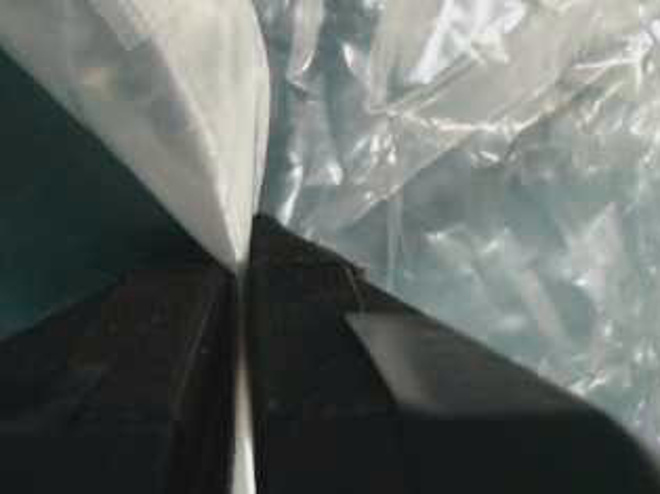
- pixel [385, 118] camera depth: 16 centimeters
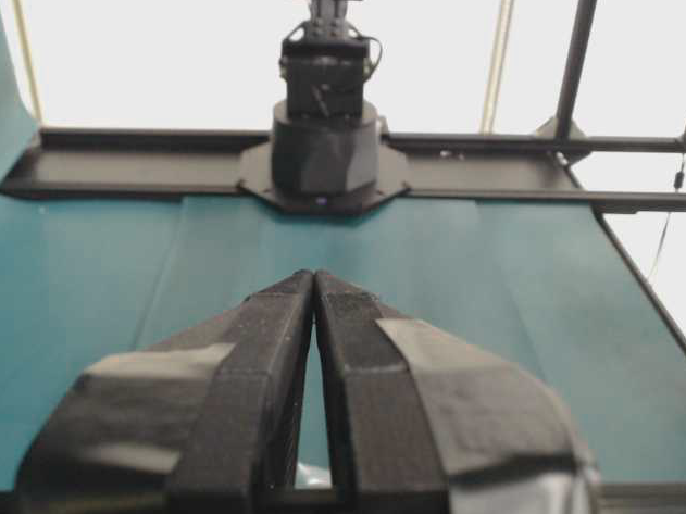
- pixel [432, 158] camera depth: 79 centimeters
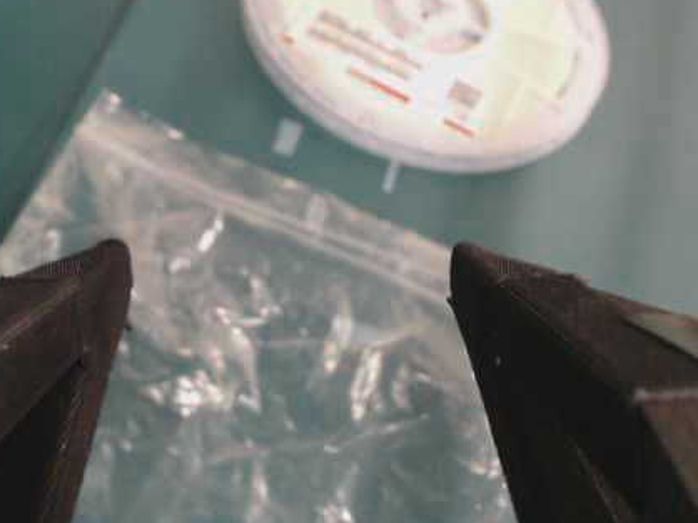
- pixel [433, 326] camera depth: 37 centimeters
